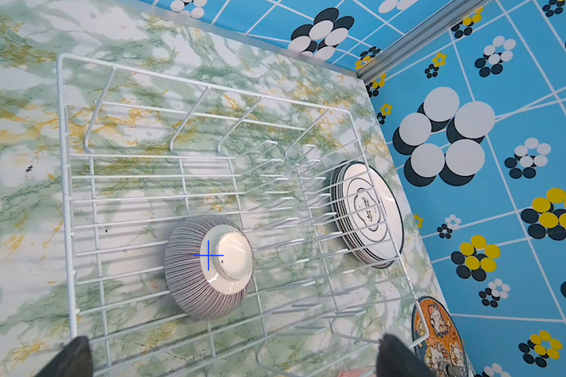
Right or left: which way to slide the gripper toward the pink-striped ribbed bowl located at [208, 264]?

Left!

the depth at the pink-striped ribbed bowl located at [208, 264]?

35.4 centimetres, roughly.

